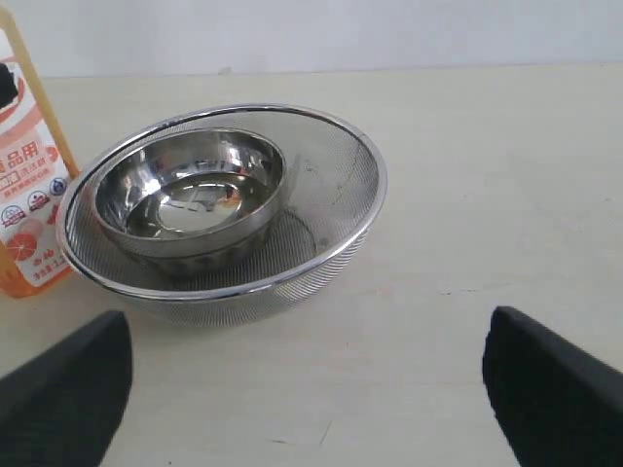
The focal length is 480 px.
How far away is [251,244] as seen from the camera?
330mm

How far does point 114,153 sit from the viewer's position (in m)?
0.37

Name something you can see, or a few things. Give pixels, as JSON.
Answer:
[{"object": "mesh bowl", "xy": [342, 195]}]

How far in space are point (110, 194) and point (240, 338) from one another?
0.15m

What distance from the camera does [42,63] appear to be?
2.342ft

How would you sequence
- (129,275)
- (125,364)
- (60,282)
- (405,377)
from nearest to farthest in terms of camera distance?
(125,364), (405,377), (129,275), (60,282)

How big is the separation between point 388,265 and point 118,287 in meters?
0.20

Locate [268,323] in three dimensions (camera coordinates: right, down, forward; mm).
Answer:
(-29, 76, 328)

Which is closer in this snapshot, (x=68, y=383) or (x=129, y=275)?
(x=68, y=383)

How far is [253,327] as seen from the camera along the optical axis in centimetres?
32.6

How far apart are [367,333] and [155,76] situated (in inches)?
21.35

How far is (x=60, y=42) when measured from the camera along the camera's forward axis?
68.9cm

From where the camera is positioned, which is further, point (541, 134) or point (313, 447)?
point (541, 134)

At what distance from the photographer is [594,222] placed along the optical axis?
1.267ft

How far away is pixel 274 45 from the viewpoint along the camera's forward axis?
65.6cm

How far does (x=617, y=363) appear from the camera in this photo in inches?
11.30

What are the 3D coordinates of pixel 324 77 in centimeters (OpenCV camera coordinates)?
(2.0, -18.5, 65.8)

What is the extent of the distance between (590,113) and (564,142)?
0.08m
